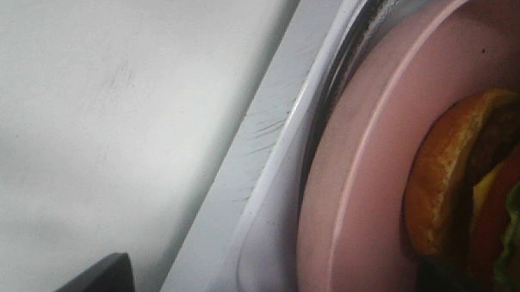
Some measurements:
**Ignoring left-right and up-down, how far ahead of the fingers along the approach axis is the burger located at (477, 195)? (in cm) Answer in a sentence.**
Along where the gripper points, the separation between its tips and the burger located at (477, 195) is 8.7 cm.

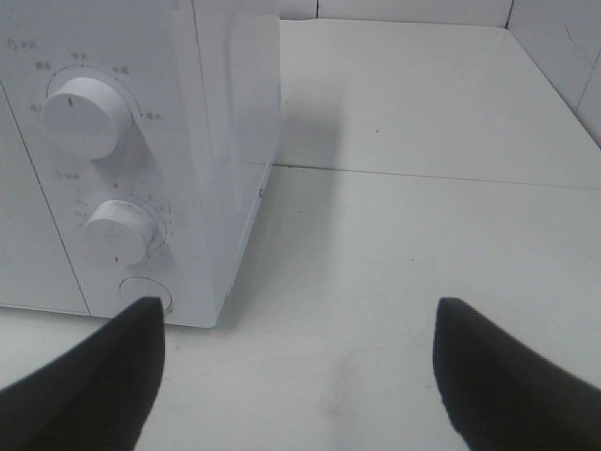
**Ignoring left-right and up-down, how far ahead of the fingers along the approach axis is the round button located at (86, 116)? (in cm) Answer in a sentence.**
Along where the gripper points, the separation between its tips and the round button located at (86, 116) is 12.4 cm.

